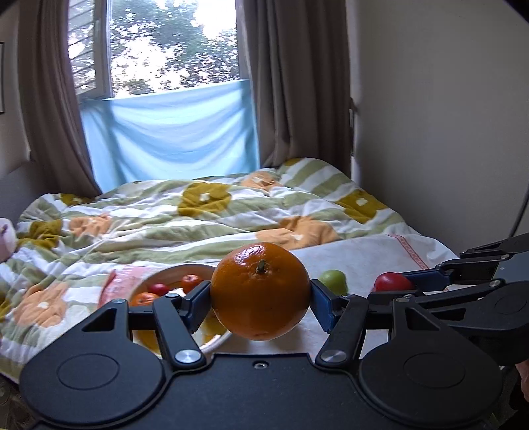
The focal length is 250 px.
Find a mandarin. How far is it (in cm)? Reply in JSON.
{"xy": [260, 290], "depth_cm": 12.0}
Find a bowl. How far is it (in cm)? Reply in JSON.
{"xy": [210, 335], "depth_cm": 32.8}
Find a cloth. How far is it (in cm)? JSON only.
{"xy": [293, 44], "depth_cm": 105.1}
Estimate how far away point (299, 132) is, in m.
1.287
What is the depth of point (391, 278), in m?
0.175
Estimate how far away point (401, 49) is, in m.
0.777
